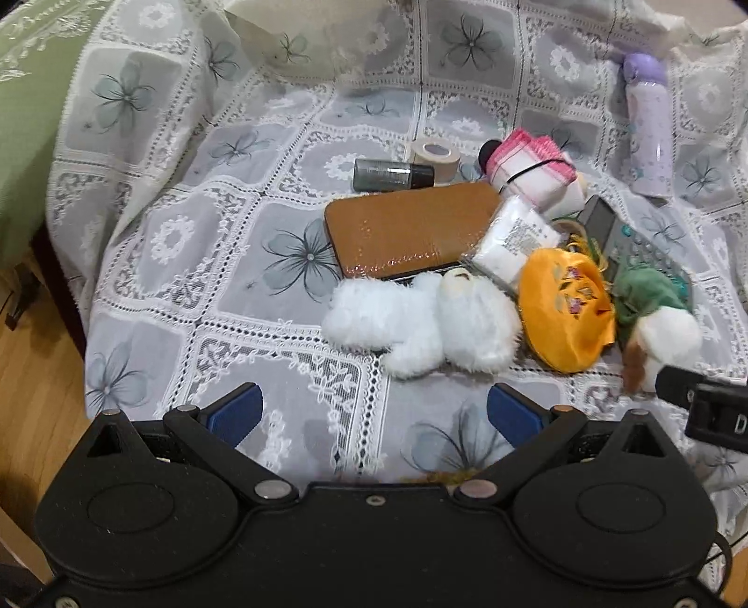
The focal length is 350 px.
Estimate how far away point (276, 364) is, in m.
0.201
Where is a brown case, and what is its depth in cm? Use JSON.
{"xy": [391, 235], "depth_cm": 24.0}
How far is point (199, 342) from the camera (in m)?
0.208
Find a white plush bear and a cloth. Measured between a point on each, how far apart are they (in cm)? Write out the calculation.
White plush bear: pixel (456, 317), depth ~ 17.9 cm
Cloth: pixel (216, 161), depth ~ 31.5 cm
Difference in the image plane ~ 26.1 cm
Depth difference = 31.5 - 17.9 = 13.6 cm
Straight-line distance = sqrt(difference in the image plane**2 + depth difference**2) = sqrt(26.1**2 + 13.6**2) = 29.4 cm
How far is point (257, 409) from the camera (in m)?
0.133
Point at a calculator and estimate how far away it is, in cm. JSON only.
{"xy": [624, 248], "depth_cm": 25.9}
